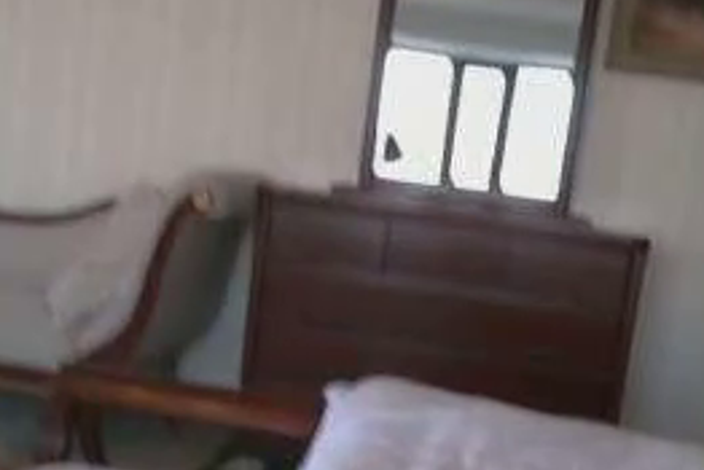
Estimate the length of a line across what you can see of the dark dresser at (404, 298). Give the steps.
Actual size ≈ 112.0 cm
Edge pixels: (253, 285), (636, 318)
Size in pixels = √((636 − 253)² + (318 − 285)²) = 384 px
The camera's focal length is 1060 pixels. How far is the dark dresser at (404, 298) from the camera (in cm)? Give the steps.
Distance = focal length × actual size ÷ size in pixels = 1060 × 112.0 ÷ 384 = 309.2 cm
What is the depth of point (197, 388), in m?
1.730
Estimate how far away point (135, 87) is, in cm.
352.7
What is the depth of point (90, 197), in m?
3.611
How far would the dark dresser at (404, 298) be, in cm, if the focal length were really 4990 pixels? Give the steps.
Distance = focal length × actual size ÷ size in pixels = 4990 × 112.0 ÷ 384 = 1455.4 cm
